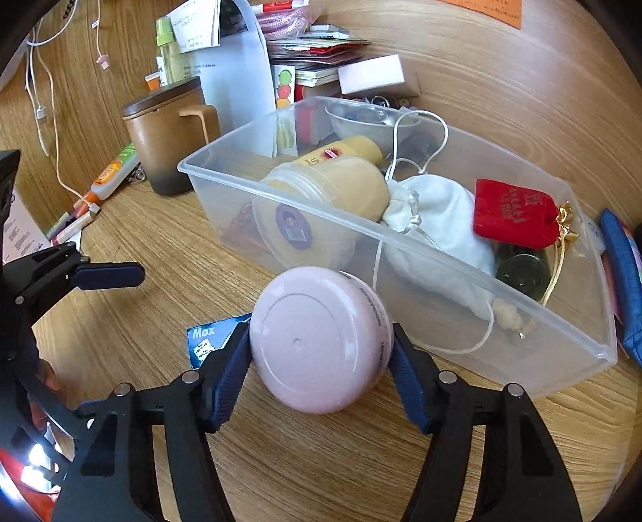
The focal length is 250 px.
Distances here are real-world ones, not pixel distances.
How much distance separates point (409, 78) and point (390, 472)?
32.4 centimetres

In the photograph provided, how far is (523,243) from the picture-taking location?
0.343 ft

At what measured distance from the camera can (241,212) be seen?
125 millimetres

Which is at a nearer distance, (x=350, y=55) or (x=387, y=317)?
(x=387, y=317)

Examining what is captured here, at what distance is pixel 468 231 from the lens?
0.421 feet

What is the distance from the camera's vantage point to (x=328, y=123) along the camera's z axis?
0.23 metres

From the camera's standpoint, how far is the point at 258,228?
0.13 m

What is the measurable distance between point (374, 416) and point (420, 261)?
85mm

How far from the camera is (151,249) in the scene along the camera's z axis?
0.18 metres

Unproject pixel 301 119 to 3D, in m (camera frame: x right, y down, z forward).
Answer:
(-0.015, -0.139, 0.204)

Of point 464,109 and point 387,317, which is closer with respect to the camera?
point 387,317

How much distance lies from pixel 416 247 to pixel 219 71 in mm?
306

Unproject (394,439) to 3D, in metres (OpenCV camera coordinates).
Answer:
(0.039, 0.089, 0.100)

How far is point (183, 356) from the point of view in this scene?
129 millimetres

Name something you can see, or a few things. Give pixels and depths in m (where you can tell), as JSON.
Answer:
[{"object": "clear plastic bin", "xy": [401, 245]}, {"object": "round pink jar", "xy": [321, 341], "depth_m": 0.088}]

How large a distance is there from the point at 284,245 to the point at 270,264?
0.04 metres

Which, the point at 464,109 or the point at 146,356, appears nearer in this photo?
the point at 146,356

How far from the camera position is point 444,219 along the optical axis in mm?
139
